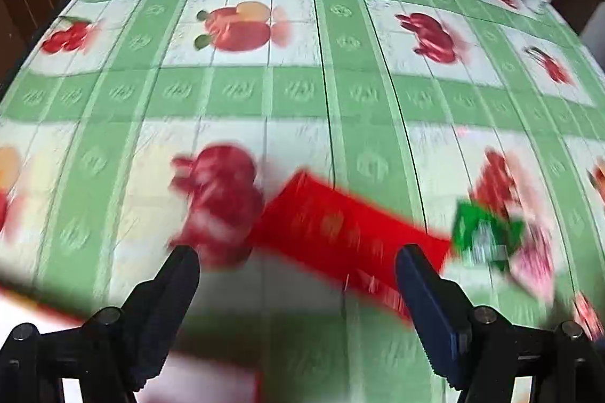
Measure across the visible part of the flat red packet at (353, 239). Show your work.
True size: about 5.2 cm
Edge pixels: (334, 282), (370, 203)
Size in pixels = sqrt((370 - 334)^2 + (282 - 203)^2) = 87 px
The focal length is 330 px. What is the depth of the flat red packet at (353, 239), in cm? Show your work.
Distance from the camera = focal length * true size / size in pixels = 330 * 5.2 / 87 = 19.7 cm
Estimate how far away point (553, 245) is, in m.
0.201
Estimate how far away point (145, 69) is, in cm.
25.9
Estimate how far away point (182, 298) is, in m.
0.097
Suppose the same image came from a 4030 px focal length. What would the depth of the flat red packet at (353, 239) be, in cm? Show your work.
Distance from the camera = focal length * true size / size in pixels = 4030 * 5.2 / 87 = 240.9 cm
